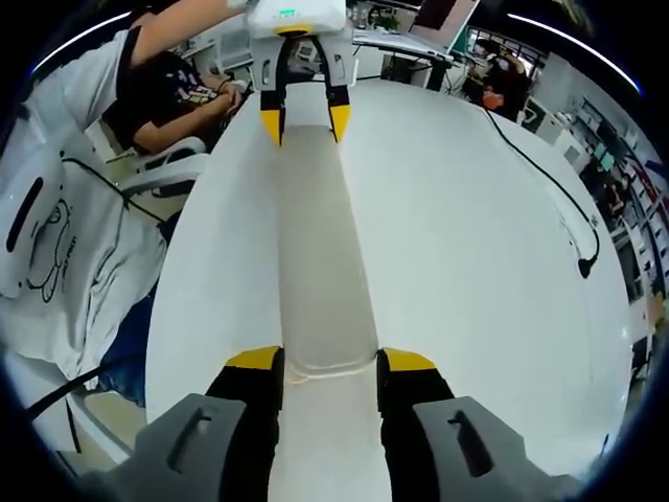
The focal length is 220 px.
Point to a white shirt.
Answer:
(63, 251)

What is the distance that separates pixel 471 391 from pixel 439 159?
10.91 inches

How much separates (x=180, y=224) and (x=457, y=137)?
16.87 inches

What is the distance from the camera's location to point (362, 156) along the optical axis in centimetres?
24.6

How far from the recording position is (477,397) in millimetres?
121

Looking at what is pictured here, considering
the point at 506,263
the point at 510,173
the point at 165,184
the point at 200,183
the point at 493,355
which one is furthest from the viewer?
the point at 165,184

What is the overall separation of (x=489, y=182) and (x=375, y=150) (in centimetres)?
17.6

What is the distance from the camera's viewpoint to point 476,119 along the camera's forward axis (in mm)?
374

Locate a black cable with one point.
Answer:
(539, 168)

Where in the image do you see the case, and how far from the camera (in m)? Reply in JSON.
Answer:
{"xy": [319, 241], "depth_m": 0.138}

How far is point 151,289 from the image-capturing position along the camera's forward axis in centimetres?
21.5

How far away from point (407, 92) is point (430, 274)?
453 millimetres

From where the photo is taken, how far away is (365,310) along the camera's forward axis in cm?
11.7

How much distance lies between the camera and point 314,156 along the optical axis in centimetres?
18.5

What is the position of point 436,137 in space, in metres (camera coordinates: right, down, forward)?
(0.167, -0.180, 0.291)

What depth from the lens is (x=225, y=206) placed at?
7.85 inches

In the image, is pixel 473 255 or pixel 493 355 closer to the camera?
pixel 493 355

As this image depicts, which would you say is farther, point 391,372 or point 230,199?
point 230,199

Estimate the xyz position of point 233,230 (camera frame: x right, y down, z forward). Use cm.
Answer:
(-8.9, -1.8, 18.6)

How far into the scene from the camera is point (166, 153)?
0.442m
